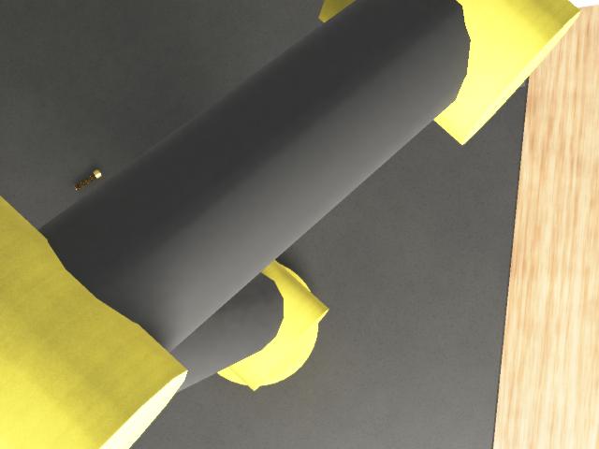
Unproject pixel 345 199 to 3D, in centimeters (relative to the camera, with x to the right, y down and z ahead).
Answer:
(4.5, -2.4, 128.7)

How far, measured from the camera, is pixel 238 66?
1.31m

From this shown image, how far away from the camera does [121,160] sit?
1.29 m

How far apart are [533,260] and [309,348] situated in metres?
0.83

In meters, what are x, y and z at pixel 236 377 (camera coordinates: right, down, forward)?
(-0.058, 0.141, 1.230)

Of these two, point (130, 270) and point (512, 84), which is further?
point (512, 84)

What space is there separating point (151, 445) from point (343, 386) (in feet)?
0.62

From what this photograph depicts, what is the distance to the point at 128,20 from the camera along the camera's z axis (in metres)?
1.31

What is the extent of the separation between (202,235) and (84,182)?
0.80m

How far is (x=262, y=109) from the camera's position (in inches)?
21.74

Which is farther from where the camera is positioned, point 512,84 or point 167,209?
point 512,84

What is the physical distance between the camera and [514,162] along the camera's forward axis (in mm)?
1292

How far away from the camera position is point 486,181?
4.229ft

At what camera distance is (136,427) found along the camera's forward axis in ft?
1.58

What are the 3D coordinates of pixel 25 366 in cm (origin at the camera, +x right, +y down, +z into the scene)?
(-9.0, 4.7, 43.8)

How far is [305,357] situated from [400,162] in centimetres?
21.4

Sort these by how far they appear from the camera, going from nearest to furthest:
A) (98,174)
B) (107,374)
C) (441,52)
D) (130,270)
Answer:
(107,374)
(130,270)
(441,52)
(98,174)

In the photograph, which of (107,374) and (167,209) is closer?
(107,374)

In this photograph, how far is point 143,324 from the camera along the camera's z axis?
485mm

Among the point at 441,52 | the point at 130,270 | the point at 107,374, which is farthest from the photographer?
the point at 441,52

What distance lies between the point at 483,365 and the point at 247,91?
0.75 meters

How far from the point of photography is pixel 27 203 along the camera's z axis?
128.9cm

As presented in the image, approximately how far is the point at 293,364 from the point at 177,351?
61.4cm
